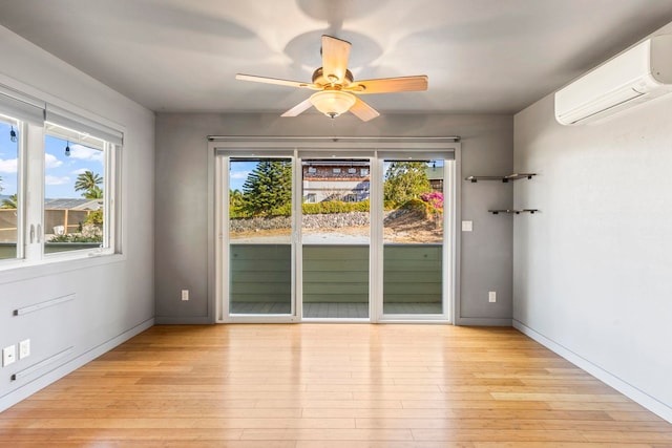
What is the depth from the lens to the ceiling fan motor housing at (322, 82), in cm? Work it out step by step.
Edges: (311, 76), (353, 76)
Actual size across the line of sight ≈ 26.4 cm
Size in pixels = 353 - 311 = 42 px
Focal length ≈ 350 px
Depth = focal length · actual size / size in pixels = 350 · 26.4 / 42 = 220.0 cm
